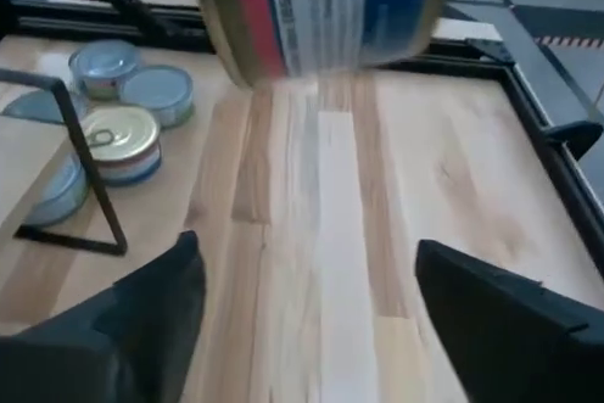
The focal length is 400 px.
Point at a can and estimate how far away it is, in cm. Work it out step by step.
Pixel: (156, 88)
Endpoints: (132, 73), (192, 111)
Size in the image = sqrt((192 - 132)^2 + (111 - 73)^2) = 71 px
Real size: about 8.5 cm
Distance from the camera = focal length * real size / size in the image = 400 * 8.5 / 71 = 47.9 cm
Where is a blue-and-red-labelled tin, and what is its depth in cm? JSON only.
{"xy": [294, 18], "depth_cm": 11.9}
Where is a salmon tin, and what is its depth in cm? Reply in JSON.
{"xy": [34, 106], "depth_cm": 40.3}
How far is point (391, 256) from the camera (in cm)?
37.2
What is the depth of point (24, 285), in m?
0.328
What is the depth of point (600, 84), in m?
2.175
